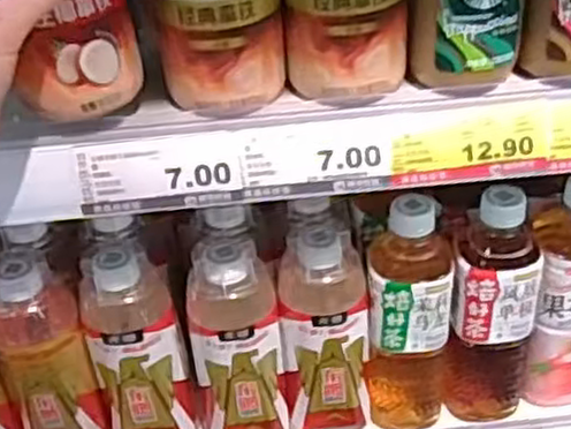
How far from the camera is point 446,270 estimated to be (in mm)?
563

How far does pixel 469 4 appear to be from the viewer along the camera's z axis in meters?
0.428

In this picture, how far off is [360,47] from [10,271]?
11.04 inches

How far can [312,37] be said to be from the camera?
0.443 metres

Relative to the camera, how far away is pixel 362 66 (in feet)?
1.453

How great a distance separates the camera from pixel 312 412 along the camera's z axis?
61.4 centimetres

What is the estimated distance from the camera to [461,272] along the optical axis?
1.864 feet

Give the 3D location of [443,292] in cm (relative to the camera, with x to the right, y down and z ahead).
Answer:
(11.1, 5.5, 56.1)

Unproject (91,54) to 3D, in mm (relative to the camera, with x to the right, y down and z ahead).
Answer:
(-97, -79, 424)

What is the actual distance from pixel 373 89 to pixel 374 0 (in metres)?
0.049

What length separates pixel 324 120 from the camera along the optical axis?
17.86 inches

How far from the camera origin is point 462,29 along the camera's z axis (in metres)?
0.435

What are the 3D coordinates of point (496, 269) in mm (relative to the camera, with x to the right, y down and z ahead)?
(148, 39, 562)

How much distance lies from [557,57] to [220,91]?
0.186 meters

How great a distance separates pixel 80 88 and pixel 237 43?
84 millimetres

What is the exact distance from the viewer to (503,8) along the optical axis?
0.434 meters

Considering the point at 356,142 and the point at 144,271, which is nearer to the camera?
the point at 356,142

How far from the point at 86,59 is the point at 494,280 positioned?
30.5 centimetres

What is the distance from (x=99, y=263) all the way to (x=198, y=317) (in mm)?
76
